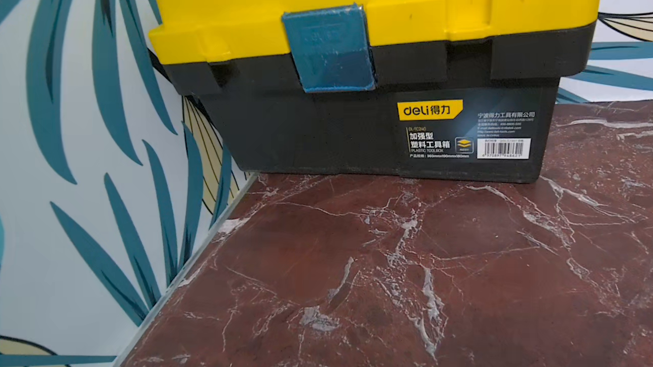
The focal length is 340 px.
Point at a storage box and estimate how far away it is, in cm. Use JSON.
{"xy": [377, 51], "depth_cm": 24.9}
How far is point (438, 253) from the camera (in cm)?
27.4
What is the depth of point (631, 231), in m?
0.257
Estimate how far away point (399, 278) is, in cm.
26.4
